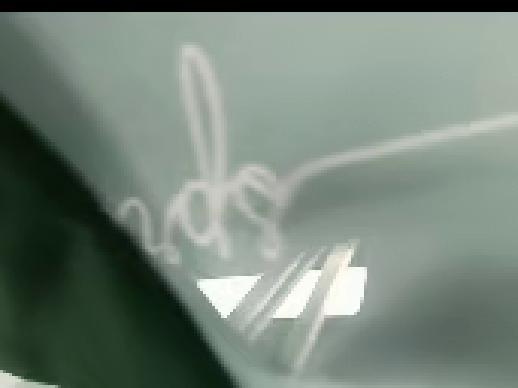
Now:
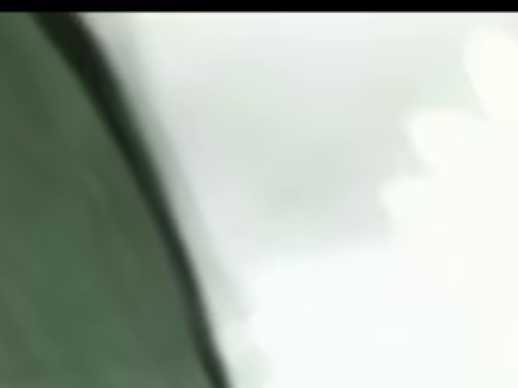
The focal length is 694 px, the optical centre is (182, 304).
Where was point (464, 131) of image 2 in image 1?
out of view
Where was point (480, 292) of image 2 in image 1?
out of view
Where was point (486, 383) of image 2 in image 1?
out of view
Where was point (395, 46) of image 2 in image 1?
out of view
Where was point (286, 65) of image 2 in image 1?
out of view
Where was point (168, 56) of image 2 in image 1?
out of view
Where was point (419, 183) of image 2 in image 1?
out of view
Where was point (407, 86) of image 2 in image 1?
out of view
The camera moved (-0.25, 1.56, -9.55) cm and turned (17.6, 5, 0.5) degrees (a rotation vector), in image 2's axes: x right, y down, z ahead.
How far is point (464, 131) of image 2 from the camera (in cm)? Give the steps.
In image 1: out of view, so can't triangulate
Estimated depth ≈ 18.2 cm
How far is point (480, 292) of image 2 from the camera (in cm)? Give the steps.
In image 1: out of view, so can't triangulate
Estimated depth ≈ 19.5 cm
